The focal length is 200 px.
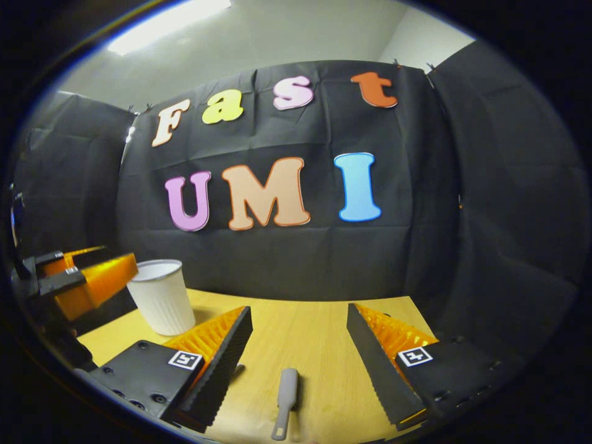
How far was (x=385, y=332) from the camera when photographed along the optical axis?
0.087 meters

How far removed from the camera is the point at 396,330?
8.6 centimetres

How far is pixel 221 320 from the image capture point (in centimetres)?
10.6

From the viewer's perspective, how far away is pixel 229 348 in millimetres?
82

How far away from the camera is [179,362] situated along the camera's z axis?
51 millimetres

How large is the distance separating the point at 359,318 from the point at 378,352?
0.037 metres

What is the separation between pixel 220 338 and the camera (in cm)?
8.5

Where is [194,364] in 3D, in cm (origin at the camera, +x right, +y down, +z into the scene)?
(-4.1, 6.3, 5.3)

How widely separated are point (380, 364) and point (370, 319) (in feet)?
0.119

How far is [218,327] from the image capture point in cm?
9.7

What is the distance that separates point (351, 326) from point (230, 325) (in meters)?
0.084

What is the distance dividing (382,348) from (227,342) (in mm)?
79

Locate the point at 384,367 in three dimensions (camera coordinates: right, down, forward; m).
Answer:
(0.043, 0.076, 0.064)

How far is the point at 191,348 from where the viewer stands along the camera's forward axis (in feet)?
0.234
